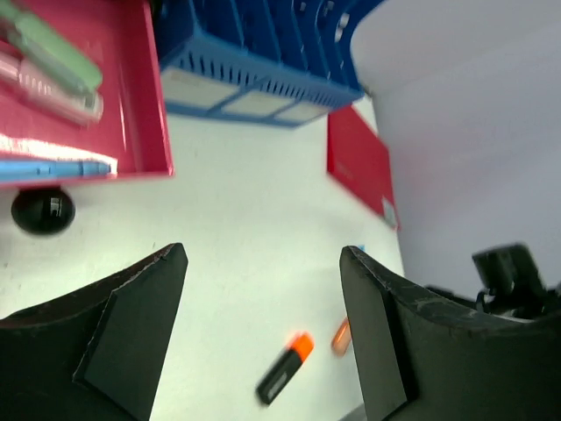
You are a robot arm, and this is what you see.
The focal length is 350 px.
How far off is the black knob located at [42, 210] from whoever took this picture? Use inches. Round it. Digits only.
7
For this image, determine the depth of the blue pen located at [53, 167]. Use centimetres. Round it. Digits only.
19
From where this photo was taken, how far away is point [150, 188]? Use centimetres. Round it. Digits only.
33
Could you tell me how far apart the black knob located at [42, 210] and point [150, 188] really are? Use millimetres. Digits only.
150
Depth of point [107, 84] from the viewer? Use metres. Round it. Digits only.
0.24
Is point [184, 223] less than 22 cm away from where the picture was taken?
No.
